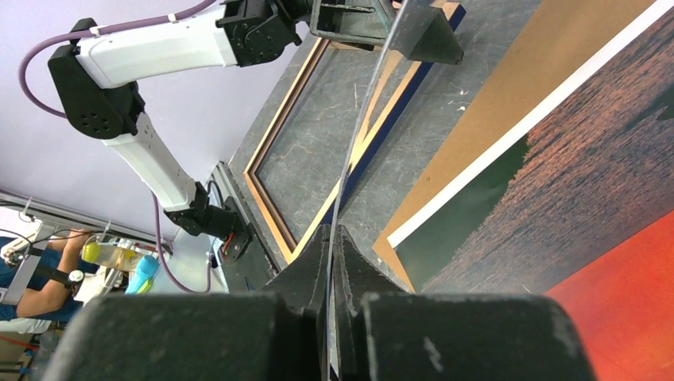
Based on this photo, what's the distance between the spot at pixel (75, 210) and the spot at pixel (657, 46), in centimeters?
112.6 centimeters
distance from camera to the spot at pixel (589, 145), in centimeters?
30.1 centimeters
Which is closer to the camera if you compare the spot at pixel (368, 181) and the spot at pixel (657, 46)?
The spot at pixel (657, 46)
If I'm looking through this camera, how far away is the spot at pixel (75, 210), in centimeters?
87.7 centimeters
